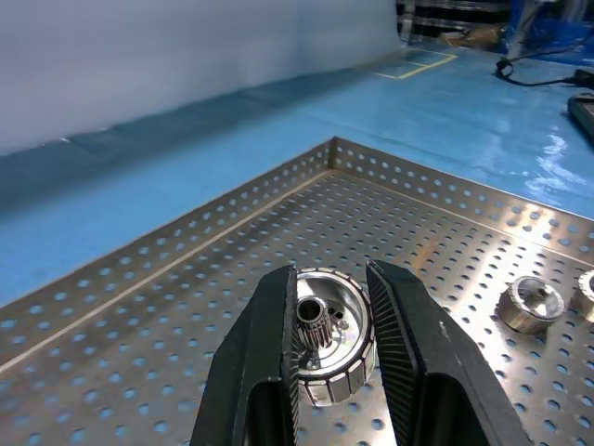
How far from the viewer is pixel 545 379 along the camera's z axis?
225 mm

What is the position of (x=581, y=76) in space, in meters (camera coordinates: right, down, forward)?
(0.674, -0.355, 0.844)

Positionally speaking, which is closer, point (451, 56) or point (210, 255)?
point (210, 255)

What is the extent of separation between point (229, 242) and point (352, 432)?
180 millimetres

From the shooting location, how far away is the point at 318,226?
344 millimetres

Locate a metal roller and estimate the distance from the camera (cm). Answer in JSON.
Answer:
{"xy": [326, 336], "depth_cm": 9.5}

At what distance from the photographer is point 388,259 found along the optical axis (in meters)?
0.31

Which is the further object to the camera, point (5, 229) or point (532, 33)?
point (532, 33)

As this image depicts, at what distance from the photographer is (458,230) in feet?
1.14

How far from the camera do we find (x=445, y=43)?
49.43 inches

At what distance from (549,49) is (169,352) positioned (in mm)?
1366

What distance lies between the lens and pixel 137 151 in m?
0.46

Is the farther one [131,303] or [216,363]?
[131,303]

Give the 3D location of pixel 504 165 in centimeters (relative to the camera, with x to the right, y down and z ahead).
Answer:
(27.6, -8.0, 47.7)

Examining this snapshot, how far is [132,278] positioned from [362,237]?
0.20 m

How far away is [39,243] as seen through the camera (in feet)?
1.00

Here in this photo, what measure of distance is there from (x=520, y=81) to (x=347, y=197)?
2.470 ft

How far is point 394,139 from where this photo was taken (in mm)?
529
